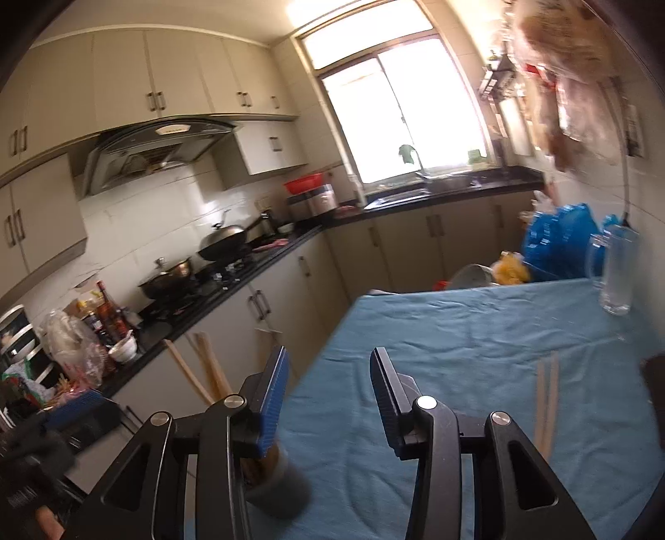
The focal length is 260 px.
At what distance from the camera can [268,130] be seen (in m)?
1.64

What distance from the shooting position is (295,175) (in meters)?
2.17

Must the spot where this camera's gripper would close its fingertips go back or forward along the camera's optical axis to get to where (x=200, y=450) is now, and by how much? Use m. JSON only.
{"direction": "back", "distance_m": 0.074}

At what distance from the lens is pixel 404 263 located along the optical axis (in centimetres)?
156.7

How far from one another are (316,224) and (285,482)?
1.66 metres

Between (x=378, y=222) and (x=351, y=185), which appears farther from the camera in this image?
(x=351, y=185)

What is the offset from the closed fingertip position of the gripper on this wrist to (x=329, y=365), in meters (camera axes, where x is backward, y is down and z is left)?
(-0.340, 0.112, -0.002)

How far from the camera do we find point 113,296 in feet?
3.21

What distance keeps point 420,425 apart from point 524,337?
40.4 cm

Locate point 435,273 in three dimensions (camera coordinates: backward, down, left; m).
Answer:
(-1.493, -0.084, -0.669)

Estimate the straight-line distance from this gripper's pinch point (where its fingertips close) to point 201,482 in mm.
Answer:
92

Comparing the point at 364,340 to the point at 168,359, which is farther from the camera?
the point at 168,359

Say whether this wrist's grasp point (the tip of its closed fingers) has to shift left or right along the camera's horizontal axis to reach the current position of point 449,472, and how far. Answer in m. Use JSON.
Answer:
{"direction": "right", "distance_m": 0.030}

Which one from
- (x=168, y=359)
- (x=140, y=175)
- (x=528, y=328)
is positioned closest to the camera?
(x=528, y=328)

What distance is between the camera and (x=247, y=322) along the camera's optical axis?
3.642ft

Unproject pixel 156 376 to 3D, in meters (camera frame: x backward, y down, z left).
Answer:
(-0.711, 0.315, 0.602)

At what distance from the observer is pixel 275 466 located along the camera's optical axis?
0.685ft

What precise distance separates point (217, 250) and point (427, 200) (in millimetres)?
1176

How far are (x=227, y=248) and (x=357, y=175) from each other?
4.359 feet

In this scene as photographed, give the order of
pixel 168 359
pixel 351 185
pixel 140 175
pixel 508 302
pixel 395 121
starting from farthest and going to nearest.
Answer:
pixel 351 185, pixel 395 121, pixel 140 175, pixel 168 359, pixel 508 302

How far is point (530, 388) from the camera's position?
0.25 metres

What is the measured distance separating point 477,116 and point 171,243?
2.24m

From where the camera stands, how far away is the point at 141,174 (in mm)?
1083

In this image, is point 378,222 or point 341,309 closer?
point 378,222

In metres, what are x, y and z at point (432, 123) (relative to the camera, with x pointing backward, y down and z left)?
(-1.537, -1.252, -0.794)

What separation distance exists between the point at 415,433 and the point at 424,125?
2107 millimetres

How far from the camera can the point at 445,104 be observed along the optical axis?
140.2 centimetres
